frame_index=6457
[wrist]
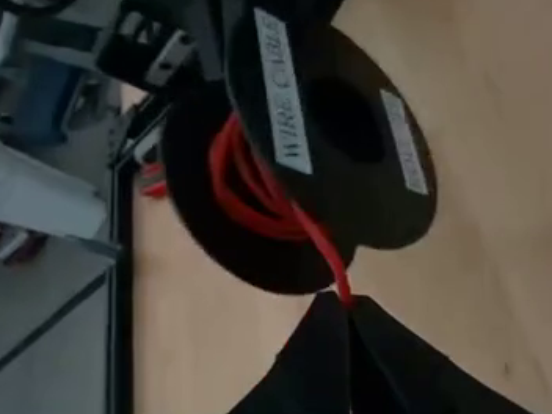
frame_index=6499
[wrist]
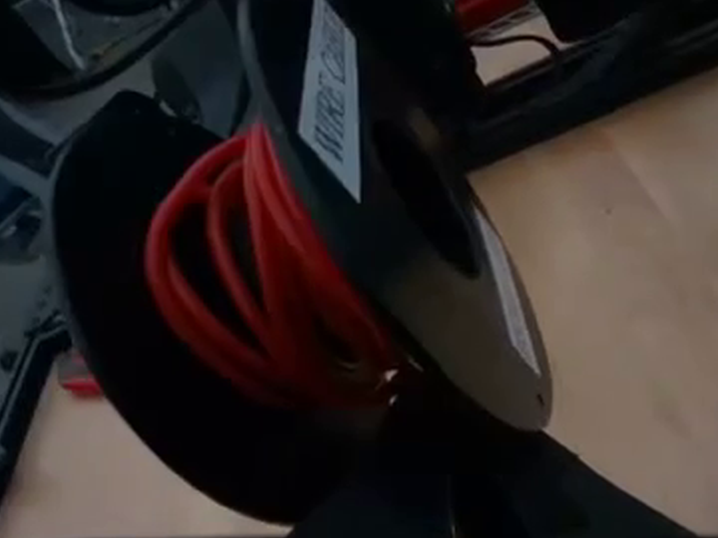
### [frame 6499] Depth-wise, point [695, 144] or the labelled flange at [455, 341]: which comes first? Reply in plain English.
The labelled flange at [455, 341] is the nearer one.

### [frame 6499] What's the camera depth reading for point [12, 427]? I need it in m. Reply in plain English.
The camera is 0.48 metres from point [12, 427].

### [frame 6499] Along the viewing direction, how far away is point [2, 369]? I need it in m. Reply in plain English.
Roughly 2.09 metres from the viewpoint.

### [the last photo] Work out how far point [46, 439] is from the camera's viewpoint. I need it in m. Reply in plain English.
Maybe 0.47 metres.

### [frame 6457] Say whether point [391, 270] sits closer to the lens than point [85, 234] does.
yes

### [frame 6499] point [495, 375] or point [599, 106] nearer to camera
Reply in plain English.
Point [495, 375], I think.

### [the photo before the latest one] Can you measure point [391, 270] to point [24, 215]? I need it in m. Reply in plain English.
approx 2.21 metres

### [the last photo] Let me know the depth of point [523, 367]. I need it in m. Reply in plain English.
Point [523, 367] sits about 0.09 metres away.

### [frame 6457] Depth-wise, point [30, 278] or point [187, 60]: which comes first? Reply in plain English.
I'd say point [187, 60].

